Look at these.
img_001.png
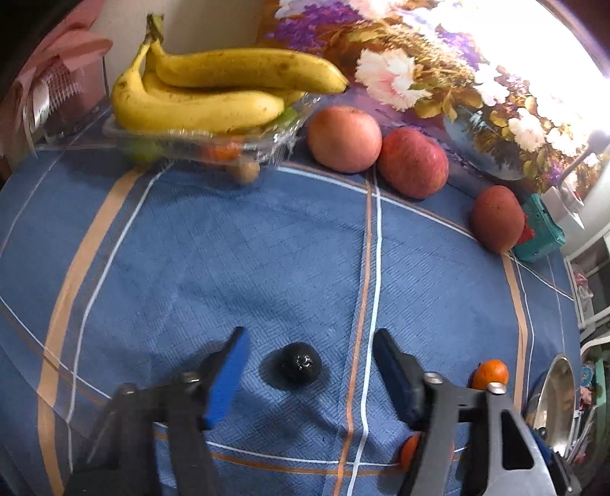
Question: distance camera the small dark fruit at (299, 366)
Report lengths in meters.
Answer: 0.117 m

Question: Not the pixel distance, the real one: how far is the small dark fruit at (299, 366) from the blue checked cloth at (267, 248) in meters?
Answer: 0.083 m

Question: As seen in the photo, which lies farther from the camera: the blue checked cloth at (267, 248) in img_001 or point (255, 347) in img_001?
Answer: the blue checked cloth at (267, 248) in img_001

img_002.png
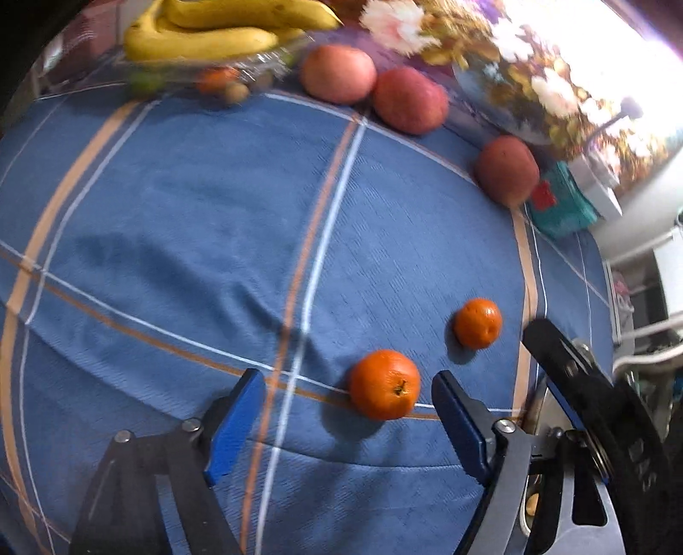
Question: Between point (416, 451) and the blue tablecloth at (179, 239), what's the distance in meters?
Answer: 0.201 m

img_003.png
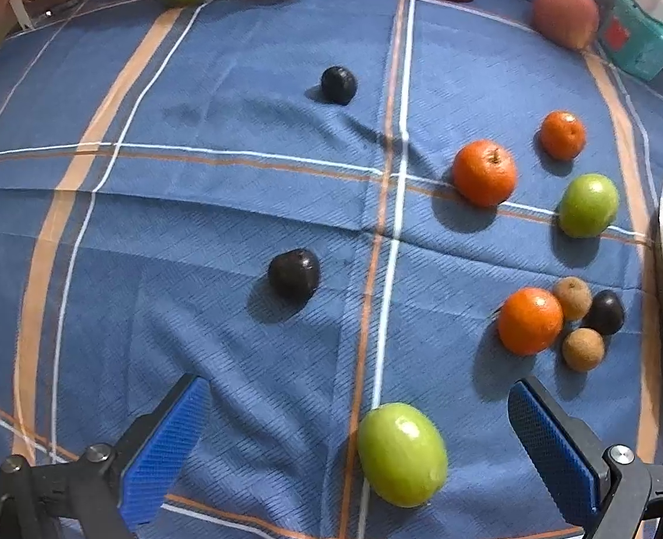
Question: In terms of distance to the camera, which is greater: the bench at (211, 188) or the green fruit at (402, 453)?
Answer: the bench

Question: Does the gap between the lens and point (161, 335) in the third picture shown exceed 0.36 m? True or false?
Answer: false

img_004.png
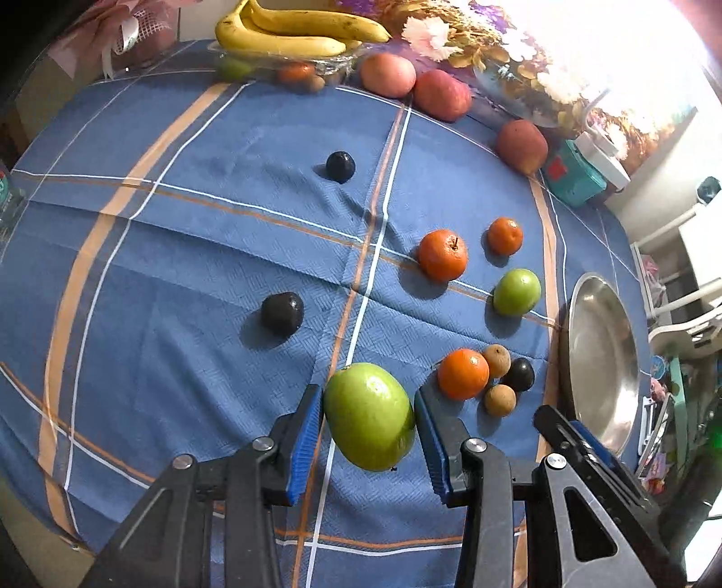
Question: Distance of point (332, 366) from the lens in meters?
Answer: 0.174 m

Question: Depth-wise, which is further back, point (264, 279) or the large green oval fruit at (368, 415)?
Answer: point (264, 279)

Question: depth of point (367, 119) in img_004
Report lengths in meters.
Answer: 0.247 m

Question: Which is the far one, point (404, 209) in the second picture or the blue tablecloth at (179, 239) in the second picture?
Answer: point (404, 209) in the second picture

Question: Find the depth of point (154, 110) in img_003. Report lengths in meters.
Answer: 0.225 m

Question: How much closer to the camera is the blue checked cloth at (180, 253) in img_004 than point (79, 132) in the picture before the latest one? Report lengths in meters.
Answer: 0.061 m

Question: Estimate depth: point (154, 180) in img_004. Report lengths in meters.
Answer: 0.165 m

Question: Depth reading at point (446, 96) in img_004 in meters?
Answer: 0.254 m

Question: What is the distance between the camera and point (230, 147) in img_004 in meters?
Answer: 0.193 m

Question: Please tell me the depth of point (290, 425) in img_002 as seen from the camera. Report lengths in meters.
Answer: 0.130 m

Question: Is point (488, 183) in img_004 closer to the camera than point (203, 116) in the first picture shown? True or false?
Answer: false

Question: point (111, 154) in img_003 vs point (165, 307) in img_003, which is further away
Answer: point (111, 154) in img_003

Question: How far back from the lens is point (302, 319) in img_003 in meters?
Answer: 0.184 m

